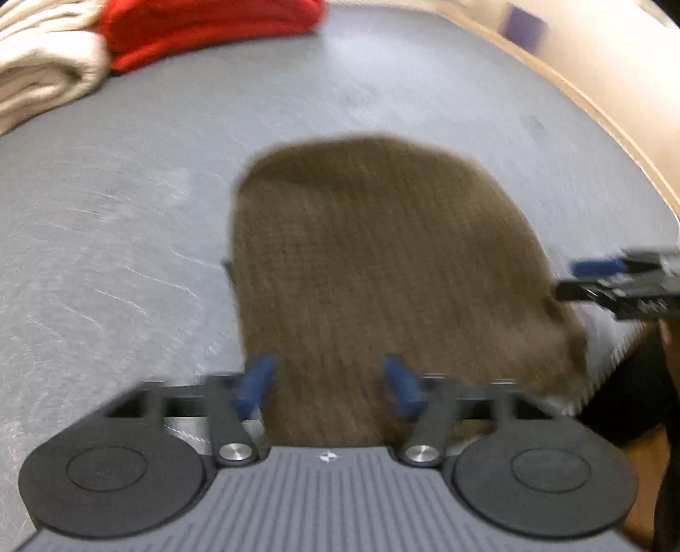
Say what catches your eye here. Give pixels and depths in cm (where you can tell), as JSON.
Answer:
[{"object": "grey quilted mattress", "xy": [127, 212], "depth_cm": 31.5}, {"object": "brown corduroy pants", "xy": [382, 263]}, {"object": "red folded blanket", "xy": [204, 30], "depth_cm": 54.0}]

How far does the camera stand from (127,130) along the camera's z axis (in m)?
0.401

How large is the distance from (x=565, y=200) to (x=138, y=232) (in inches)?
24.09

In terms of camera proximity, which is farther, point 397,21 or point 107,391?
point 397,21

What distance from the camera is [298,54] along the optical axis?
58.3 cm

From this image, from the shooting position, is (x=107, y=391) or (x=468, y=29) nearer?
(x=107, y=391)

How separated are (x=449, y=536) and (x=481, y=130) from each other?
0.604 meters

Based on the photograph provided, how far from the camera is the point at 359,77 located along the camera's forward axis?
0.536 meters

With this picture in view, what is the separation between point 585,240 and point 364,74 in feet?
1.675

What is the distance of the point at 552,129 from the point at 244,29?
2.576ft

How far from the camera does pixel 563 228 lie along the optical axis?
0.378 m

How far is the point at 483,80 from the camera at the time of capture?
2.113ft

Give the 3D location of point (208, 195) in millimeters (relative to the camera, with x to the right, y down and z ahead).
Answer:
(-142, -103, 336)

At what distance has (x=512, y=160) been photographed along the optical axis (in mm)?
450

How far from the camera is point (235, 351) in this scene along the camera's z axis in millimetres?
252

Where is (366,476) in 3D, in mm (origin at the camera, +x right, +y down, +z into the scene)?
(7, 40, 58)

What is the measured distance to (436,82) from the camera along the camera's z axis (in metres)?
0.577

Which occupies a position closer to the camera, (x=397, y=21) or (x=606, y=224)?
(x=606, y=224)
